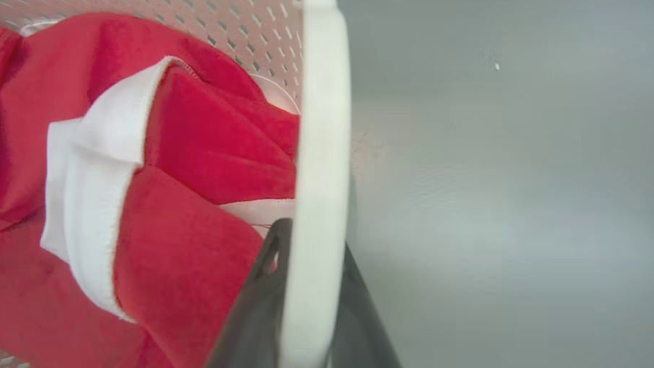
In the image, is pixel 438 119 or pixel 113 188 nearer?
pixel 113 188

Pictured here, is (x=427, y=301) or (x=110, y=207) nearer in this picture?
(x=110, y=207)

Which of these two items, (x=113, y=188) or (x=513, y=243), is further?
(x=513, y=243)

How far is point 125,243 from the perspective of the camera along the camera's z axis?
0.122 metres

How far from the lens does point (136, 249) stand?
123mm

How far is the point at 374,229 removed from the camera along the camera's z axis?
0.701 feet

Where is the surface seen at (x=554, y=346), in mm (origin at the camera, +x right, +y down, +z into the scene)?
(130, 92, 193)

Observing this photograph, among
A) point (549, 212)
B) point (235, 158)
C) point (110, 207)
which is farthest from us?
point (549, 212)

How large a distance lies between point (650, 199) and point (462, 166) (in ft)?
0.338

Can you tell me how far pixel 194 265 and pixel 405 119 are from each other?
0.481 feet

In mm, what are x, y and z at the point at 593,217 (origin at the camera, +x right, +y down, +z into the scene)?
(149, 19, 197)

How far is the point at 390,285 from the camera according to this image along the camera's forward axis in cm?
20.9

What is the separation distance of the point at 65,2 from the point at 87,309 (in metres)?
0.157

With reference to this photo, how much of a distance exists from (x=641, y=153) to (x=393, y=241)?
145 mm

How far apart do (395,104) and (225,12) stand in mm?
105

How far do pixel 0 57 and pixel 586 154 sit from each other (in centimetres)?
31.7

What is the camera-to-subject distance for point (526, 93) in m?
0.209

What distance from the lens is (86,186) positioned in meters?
0.126

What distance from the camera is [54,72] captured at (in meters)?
0.174

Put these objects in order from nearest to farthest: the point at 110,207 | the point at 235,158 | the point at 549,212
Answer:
the point at 110,207
the point at 235,158
the point at 549,212

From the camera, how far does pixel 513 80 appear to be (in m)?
0.210

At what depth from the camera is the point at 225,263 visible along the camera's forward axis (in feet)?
0.452

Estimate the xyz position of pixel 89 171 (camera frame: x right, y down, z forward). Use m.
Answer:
(-0.088, -0.005, 0.129)
